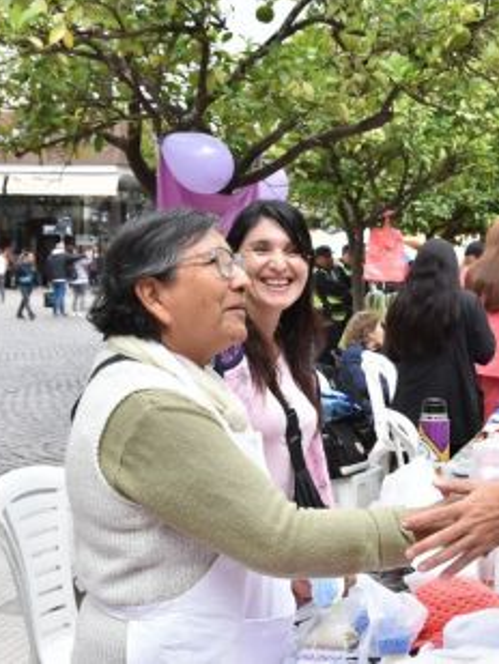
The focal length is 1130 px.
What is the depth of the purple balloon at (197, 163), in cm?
554.3
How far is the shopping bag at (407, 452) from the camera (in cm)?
370.1
